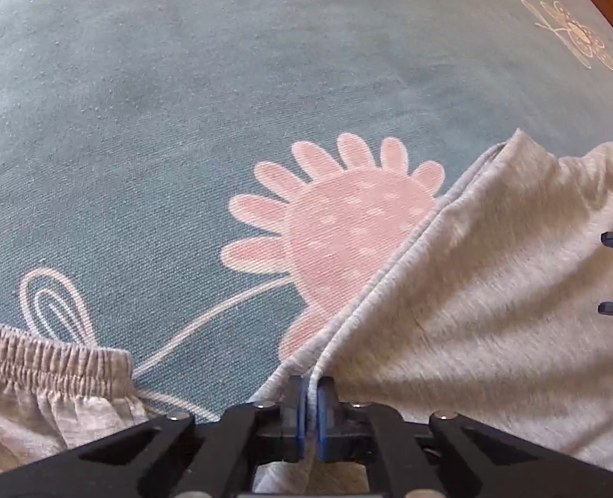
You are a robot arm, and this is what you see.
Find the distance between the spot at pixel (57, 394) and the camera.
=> about 107 mm
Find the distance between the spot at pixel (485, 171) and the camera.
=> about 214 mm
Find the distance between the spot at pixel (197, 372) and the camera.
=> about 152 mm
